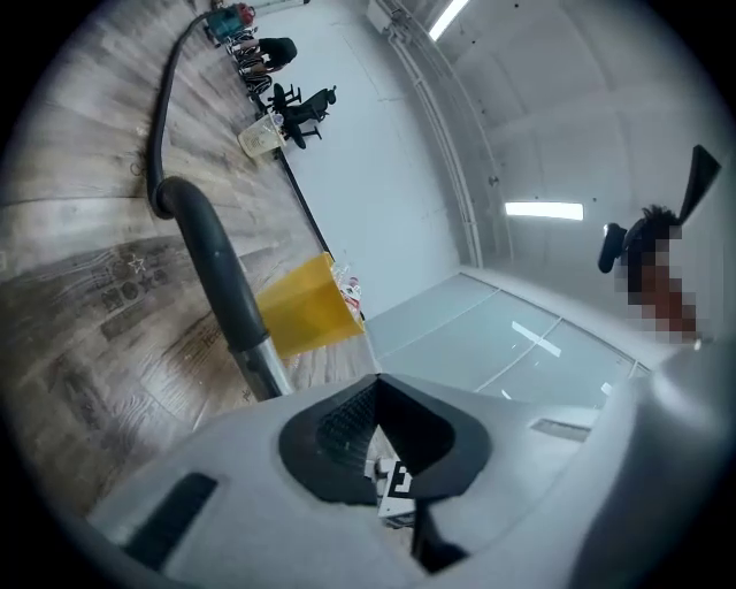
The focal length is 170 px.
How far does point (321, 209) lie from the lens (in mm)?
2761

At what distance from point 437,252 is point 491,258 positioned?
49.66 inches

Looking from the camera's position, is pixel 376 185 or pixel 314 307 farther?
pixel 376 185

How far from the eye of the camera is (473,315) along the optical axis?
2321 millimetres

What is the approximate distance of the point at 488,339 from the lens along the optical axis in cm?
186.4

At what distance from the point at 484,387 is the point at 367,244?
2756mm

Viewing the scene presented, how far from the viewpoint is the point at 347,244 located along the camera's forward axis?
10.020 feet

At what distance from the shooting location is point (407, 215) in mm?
3077

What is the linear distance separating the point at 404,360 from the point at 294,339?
6.916ft

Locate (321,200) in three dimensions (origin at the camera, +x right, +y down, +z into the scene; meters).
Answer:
(-0.865, -1.544, 2.708)

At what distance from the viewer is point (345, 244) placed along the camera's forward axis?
3.047m

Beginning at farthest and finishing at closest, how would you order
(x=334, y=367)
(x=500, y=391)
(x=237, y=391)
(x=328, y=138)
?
(x=328, y=138), (x=500, y=391), (x=334, y=367), (x=237, y=391)

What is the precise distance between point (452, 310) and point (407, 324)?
30.27 inches

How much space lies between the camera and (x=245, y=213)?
62.9cm

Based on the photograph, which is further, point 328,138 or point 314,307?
point 328,138

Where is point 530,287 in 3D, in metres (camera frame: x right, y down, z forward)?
(2.475, -0.065, 2.164)

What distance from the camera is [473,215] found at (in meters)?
2.810

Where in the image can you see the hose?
(212, 259)
